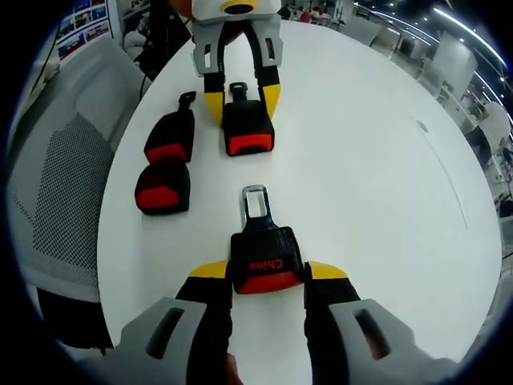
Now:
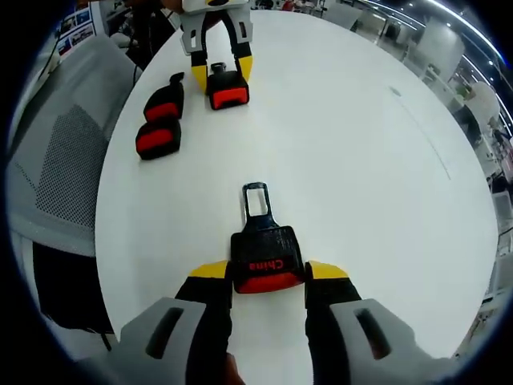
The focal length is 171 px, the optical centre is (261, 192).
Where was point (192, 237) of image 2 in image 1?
hidden
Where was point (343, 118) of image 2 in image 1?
[378, 170]
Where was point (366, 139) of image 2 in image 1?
[399, 197]
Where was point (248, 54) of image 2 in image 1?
[276, 81]
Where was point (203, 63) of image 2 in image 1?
[220, 89]
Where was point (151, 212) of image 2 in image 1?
[159, 283]
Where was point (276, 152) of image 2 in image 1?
[307, 225]
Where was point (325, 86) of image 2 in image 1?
[358, 123]
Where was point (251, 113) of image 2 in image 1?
[277, 163]
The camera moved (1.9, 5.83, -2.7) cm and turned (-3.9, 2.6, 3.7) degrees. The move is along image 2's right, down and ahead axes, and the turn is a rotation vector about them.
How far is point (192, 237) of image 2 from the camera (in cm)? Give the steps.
Match in image 1: hidden, so can't triangulate
Depth ≈ 13.7 cm
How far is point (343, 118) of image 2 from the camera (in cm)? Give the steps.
Match in image 1: (378, 170)
Lens distortion: too large to triangulate
Depth ≈ 21.1 cm
